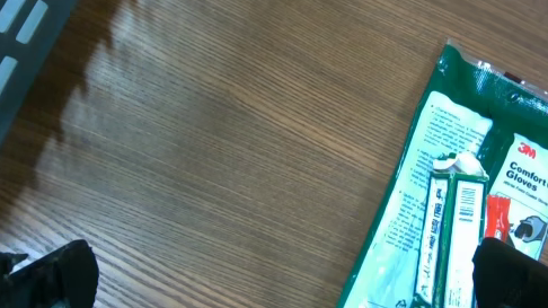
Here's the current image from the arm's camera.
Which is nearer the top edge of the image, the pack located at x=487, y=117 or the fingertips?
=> the pack located at x=487, y=117
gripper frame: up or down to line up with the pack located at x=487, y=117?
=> down
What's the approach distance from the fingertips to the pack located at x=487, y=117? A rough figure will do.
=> approximately 0.18 m
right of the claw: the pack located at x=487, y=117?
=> yes
